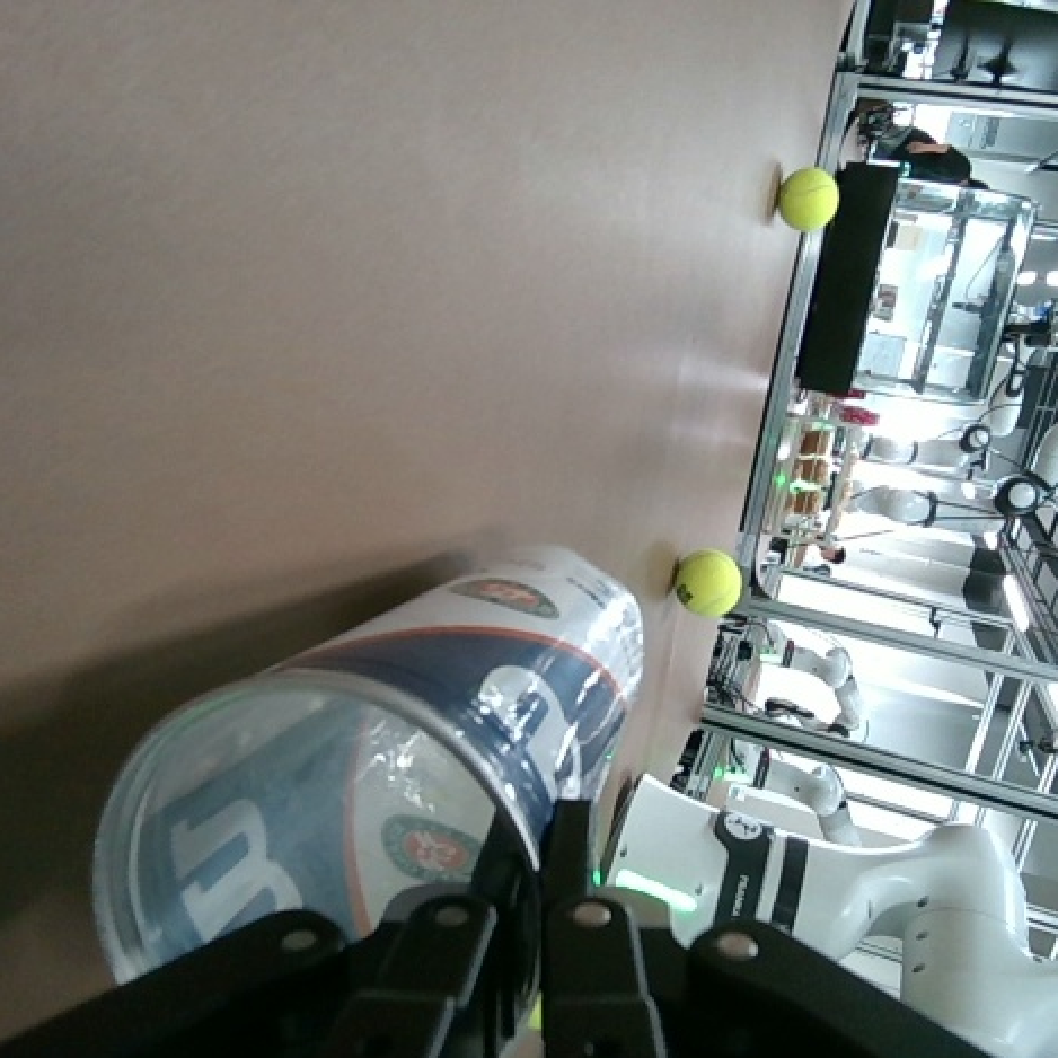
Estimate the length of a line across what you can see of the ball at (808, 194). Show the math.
Real size ≈ 6.7 cm
Edges: (808, 168), (808, 231)
Size in pixels = 231 - 168 = 63 px
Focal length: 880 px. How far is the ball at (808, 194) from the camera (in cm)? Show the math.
Depth = focal length × real size / size in pixels = 880 × 6.7 / 63 = 93.6 cm
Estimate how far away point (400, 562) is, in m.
0.27
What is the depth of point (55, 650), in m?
0.15
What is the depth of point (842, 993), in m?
0.10
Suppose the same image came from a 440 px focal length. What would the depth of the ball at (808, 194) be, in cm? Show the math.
Depth = focal length × real size / size in pixels = 440 × 6.7 / 63 = 46.8 cm
